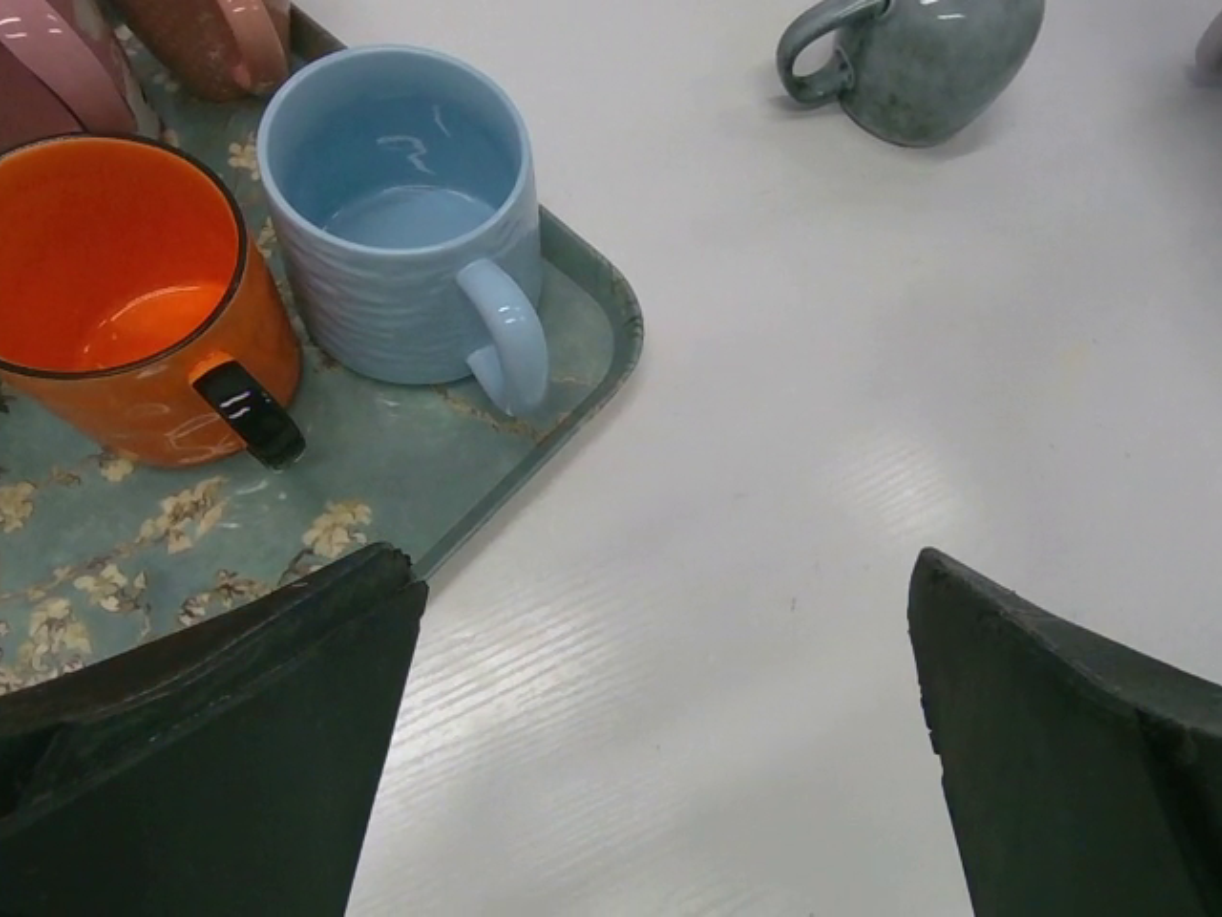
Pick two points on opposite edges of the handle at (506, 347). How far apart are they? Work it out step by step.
Real size ≈ 5.6 cm
Edges: (495, 264), (516, 415)
Size in the image = sqrt((516 - 495)^2 + (415 - 264)^2) = 152 px
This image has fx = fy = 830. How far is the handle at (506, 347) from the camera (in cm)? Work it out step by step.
Distance = focal length * real size / size in the image = 830 * 5.6 / 152 = 30.6 cm
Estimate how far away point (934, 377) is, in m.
0.391
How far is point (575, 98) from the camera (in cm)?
41.4
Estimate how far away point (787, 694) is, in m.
0.327
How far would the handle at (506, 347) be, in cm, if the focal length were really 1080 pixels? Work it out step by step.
Distance = focal length * real size / size in the image = 1080 * 5.6 / 152 = 39.8 cm
